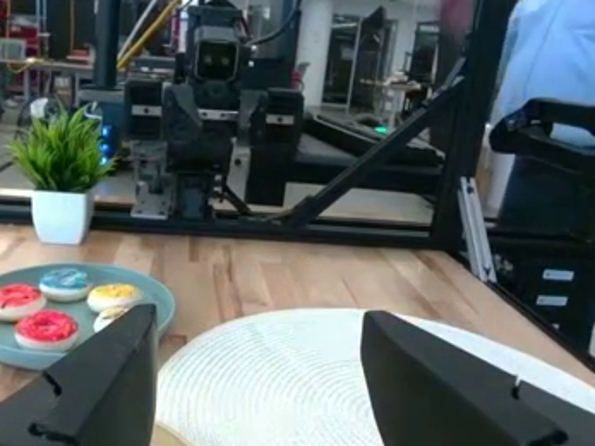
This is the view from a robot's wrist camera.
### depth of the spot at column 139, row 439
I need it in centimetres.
The camera is 8.4 centimetres from the spot at column 139, row 439.

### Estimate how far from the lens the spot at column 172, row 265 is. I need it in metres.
Somewhere near 0.550 metres.

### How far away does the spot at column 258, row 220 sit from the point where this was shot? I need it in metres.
Around 0.671 metres.

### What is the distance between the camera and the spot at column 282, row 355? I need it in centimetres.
Maybe 41.7 centimetres.

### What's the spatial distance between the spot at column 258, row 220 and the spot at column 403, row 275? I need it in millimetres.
180 millimetres or so.

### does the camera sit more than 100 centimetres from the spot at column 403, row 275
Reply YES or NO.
NO

